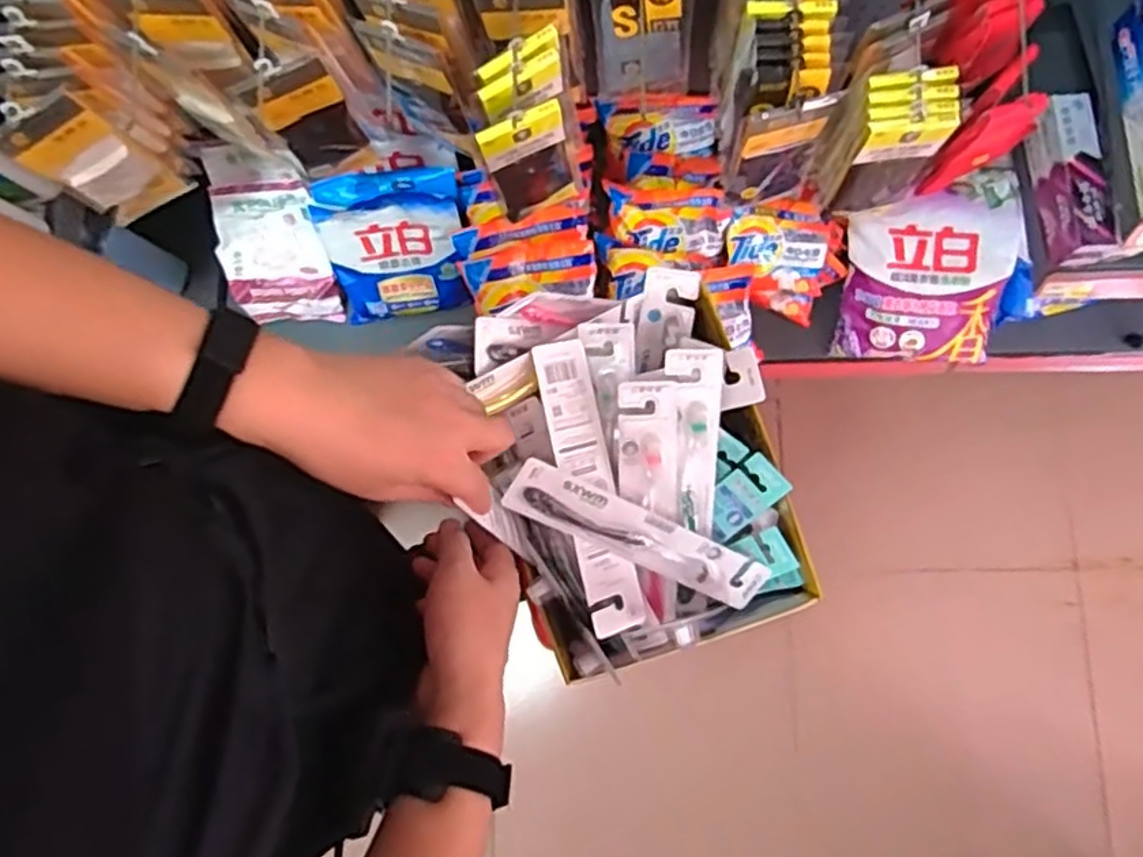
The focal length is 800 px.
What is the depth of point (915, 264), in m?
1.24
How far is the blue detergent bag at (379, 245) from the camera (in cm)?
128.9
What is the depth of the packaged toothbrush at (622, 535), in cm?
66.6
